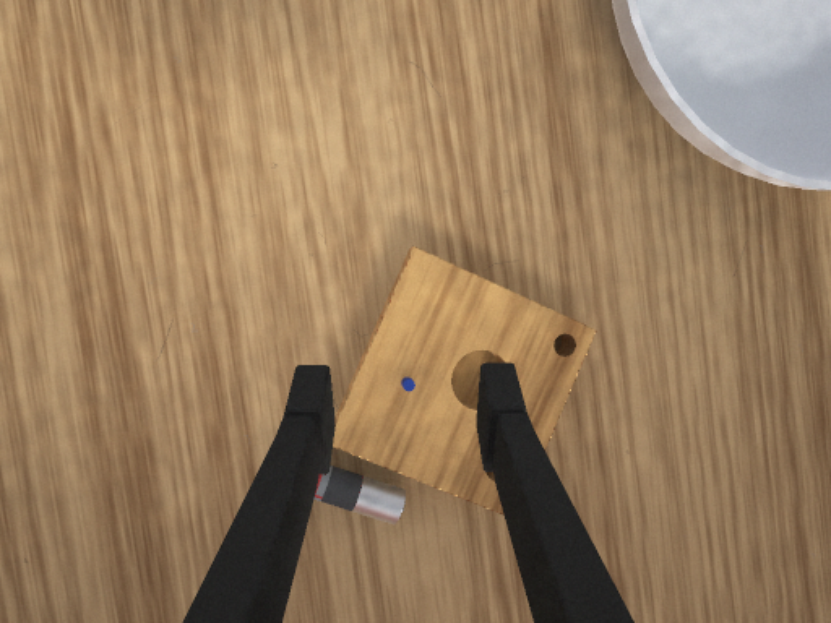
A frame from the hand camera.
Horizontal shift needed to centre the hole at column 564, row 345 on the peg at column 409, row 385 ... 6.6 cm
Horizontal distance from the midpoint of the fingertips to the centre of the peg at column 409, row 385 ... 1.5 cm
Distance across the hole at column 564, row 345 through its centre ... 0.9 cm
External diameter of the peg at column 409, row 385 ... 0.5 cm
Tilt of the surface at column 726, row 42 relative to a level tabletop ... 0 degrees
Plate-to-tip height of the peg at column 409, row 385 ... 0.6 cm
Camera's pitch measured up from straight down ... 8 degrees
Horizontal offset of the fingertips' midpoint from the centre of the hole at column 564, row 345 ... 7.5 cm
